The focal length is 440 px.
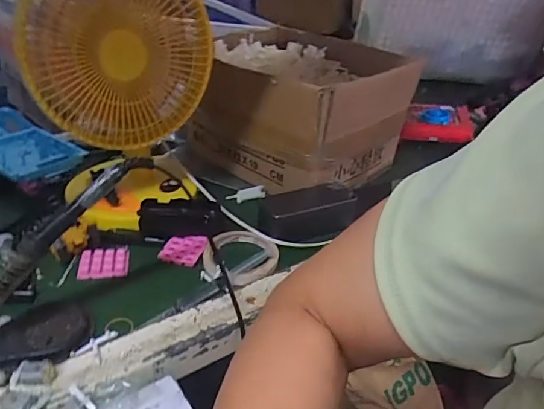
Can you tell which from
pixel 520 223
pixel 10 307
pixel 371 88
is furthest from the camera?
pixel 371 88

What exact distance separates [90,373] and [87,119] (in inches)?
11.76

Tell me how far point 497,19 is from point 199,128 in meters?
0.820

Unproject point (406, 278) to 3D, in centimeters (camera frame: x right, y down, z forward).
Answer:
(6.7, 3.8, 22.5)

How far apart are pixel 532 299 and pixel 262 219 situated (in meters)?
0.420

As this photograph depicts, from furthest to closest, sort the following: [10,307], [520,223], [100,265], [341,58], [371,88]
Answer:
1. [341,58]
2. [371,88]
3. [100,265]
4. [10,307]
5. [520,223]

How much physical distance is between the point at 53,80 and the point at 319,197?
1.165ft

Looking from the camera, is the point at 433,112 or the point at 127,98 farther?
the point at 433,112

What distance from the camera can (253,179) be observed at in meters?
0.707

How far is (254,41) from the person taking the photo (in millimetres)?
837

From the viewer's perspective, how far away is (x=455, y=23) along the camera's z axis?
1.170 meters

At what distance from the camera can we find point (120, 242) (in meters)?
0.574

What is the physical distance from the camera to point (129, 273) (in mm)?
522

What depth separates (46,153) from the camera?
0.720 meters

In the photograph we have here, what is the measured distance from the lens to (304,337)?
26.3 cm

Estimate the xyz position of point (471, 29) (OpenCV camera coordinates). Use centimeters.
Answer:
(48.0, -41.6, 117.9)

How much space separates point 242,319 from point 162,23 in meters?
0.350

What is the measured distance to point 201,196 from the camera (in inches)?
26.40

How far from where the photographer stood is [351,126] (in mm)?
630

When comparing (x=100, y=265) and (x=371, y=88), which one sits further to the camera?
(x=371, y=88)

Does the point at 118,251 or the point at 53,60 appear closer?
the point at 53,60

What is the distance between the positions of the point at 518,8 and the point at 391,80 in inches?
27.28

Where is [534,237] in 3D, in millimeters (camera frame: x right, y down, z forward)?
(104, 14, 185)
